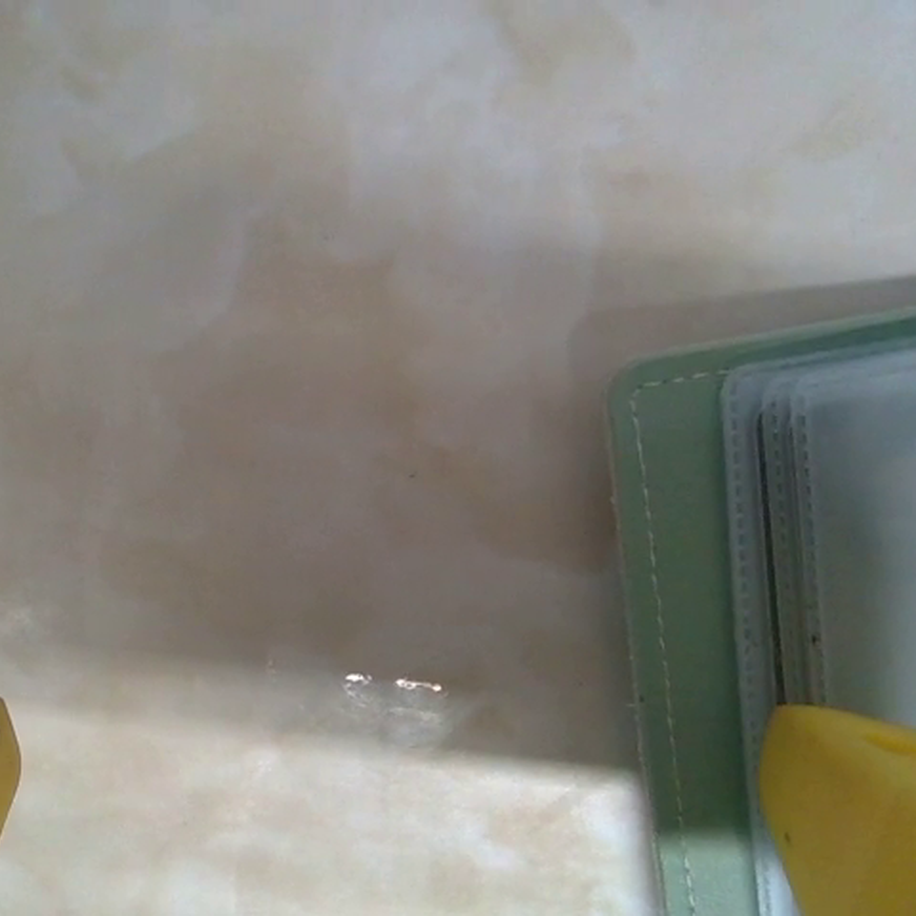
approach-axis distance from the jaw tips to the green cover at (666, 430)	22 millimetres.
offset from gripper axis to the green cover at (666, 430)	37 millimetres right and 33 millimetres up.
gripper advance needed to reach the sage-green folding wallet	12 millimetres.
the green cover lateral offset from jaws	37 millimetres right.
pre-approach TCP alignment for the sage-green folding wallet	44 millimetres right and 2 millimetres up.
